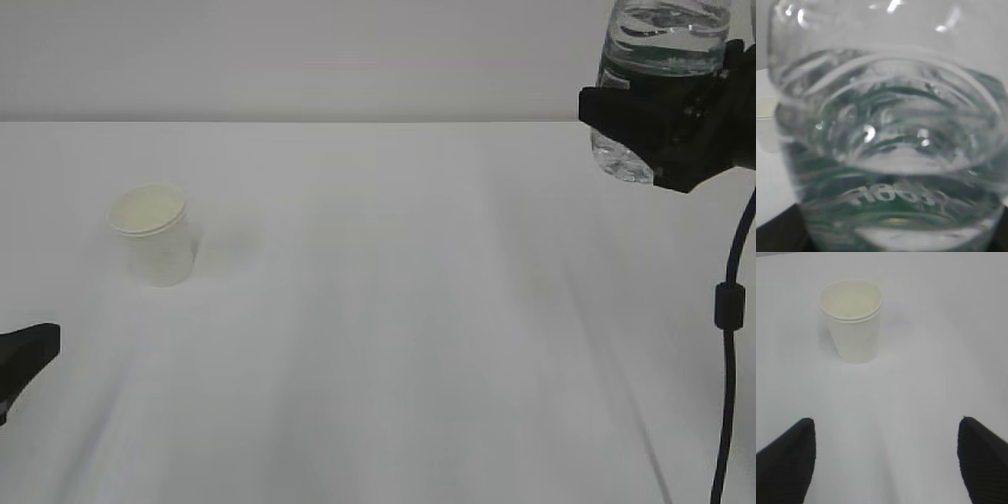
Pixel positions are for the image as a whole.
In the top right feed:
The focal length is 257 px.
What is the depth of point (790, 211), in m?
0.076
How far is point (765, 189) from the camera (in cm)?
41.8
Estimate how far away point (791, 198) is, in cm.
40.8
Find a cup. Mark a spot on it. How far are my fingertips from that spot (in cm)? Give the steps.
Where the fingertips would meet: pixel (894, 170), depth ≈ 12.1 cm
Cup: pixel (762, 123), depth ≈ 43.6 cm
Ahead = object depth - fingertip depth = 43.6 - 12.1 = 31.5 cm
Right of the fingertips ≈ -22.5 cm
Down from the fingertips ≈ -1.4 cm
Total distance = sqrt(ahead^2 + right^2 + down^2) = sqrt(31.5^2 + (-22.5)^2 + (-1.4)^2) = 38.7 cm
